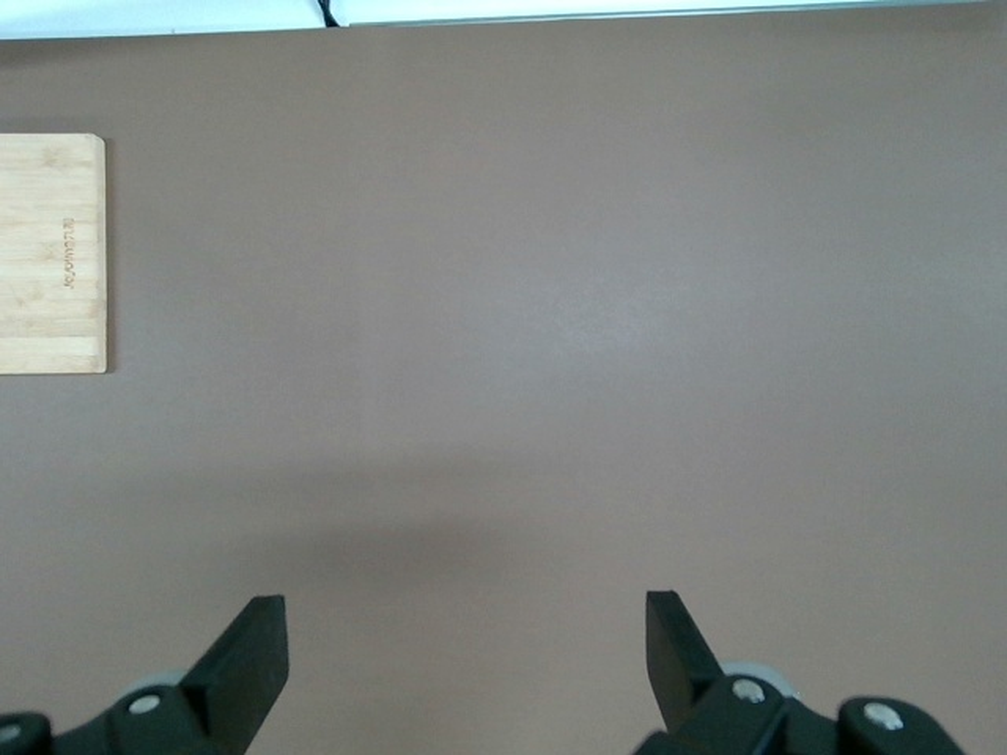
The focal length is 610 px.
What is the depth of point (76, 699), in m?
0.618
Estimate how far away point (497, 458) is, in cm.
61.9
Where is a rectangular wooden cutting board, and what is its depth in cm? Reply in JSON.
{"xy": [54, 305], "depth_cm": 59.9}
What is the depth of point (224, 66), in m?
0.619
